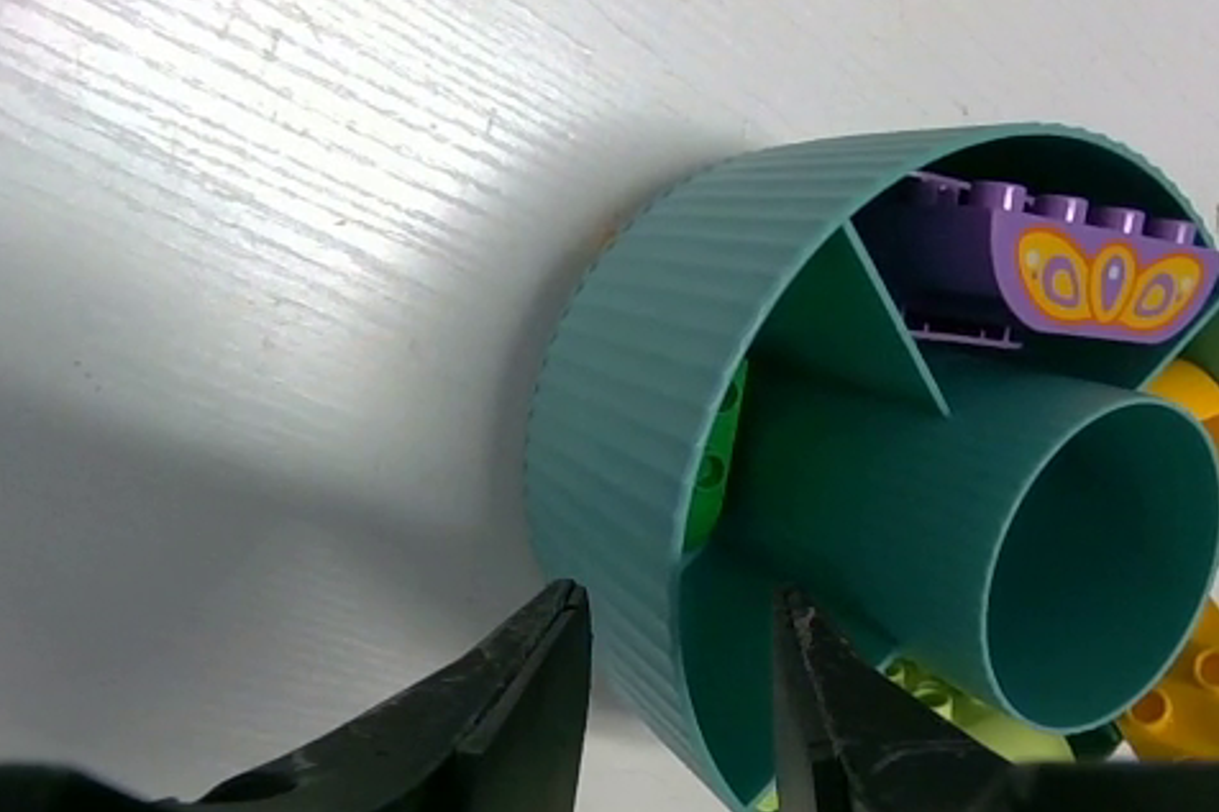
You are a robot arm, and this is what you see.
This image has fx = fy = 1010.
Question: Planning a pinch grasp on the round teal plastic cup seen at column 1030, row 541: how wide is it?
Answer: 5.7 cm

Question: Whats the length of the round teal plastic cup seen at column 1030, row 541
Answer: 9.8 cm

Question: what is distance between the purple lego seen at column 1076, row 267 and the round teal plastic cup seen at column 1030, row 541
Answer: 6.3 cm

